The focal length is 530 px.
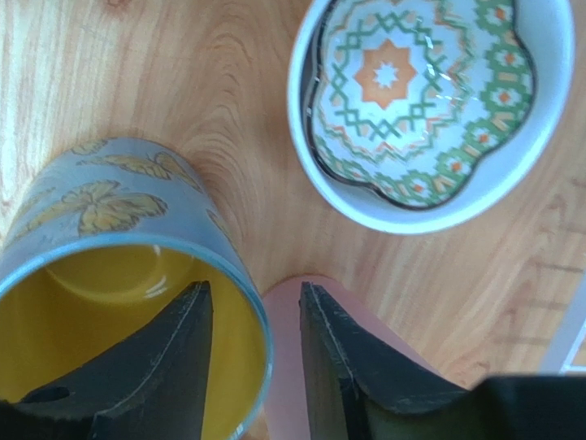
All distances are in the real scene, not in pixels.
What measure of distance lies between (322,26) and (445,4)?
0.063 metres

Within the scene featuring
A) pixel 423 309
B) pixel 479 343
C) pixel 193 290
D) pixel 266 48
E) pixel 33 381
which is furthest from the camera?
pixel 479 343

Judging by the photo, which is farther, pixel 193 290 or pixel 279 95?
pixel 279 95

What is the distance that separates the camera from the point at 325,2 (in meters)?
0.177

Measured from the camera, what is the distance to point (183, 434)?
88 millimetres

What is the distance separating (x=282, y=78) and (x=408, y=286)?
0.142m

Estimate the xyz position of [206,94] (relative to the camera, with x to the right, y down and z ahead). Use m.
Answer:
(-0.039, -0.055, 0.231)

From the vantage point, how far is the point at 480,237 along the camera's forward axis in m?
0.309

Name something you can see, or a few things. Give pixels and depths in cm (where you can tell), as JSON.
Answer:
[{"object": "blue mug", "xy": [98, 233], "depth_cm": 12.4}, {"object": "pink tumbler", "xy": [281, 367]}, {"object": "small white patterned bowl", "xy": [428, 74], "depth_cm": 24.2}]

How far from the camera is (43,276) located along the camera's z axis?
21.1 centimetres

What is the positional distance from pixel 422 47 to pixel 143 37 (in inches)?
4.75

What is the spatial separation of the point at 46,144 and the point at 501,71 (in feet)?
0.646

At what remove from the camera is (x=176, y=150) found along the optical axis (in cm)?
23.6

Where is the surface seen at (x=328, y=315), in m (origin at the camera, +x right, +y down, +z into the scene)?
(0.007, 0.020, 0.111)

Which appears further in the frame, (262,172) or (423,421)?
(262,172)

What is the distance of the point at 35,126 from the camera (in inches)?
8.42

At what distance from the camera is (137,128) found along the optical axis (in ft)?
0.746

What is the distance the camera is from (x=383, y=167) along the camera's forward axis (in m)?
0.240
